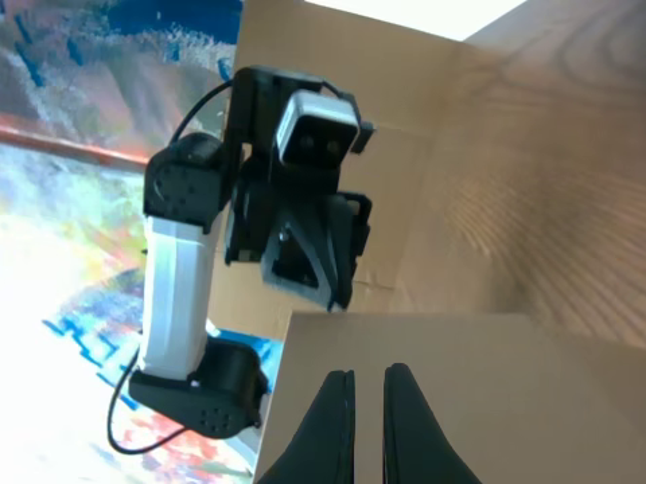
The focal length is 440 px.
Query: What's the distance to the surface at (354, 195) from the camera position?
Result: 32.0 centimeters
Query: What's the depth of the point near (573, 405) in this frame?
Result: 19.2 centimeters
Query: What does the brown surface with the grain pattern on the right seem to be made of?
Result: It seems to be made of wood.
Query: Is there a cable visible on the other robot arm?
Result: Yes, black cable loops out from the arm.
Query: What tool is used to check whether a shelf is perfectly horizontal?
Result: A spirit level
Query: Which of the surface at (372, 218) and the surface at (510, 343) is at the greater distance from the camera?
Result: the surface at (372, 218)
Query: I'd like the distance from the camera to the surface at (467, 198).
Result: 68.3 centimeters
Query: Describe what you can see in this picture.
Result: A black and white robot arm with a gripper is next to tan panels and a wood-grained surface, with a colorful painted backdrop on the left and two dark gripper fingers at the bottom edge.
